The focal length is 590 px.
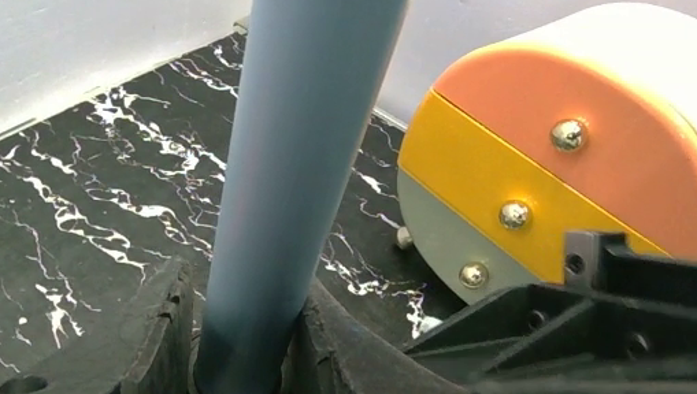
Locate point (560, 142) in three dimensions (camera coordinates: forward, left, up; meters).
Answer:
(0.420, -0.138, 0.036)

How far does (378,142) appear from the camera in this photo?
2.329 ft

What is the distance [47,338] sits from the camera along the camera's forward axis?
3.30 inches

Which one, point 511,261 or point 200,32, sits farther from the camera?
point 200,32

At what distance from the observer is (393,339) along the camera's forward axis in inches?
3.63

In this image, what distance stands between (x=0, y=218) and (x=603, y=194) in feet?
1.57

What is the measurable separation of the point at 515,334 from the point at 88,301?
0.38 metres

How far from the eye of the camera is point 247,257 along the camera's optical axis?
102mm

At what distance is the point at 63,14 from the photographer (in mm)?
571

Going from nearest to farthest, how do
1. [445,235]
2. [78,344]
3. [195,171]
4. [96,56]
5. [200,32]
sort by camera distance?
[78,344]
[445,235]
[195,171]
[96,56]
[200,32]

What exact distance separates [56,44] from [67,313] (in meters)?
0.30

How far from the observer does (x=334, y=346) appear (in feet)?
0.32

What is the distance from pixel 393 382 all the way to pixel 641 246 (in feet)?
1.25

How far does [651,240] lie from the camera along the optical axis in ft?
1.36

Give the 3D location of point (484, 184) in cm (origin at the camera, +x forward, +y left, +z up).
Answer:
(47.7, -10.1, 1.0)

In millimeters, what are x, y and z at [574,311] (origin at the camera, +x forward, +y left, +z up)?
(172, -60, -31)

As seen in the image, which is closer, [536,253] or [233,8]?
[536,253]

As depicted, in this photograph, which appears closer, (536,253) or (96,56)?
(536,253)

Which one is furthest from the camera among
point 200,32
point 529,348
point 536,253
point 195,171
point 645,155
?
point 200,32

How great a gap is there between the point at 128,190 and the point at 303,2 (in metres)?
0.52

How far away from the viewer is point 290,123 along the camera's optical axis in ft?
0.28

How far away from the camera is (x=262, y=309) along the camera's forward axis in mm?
108
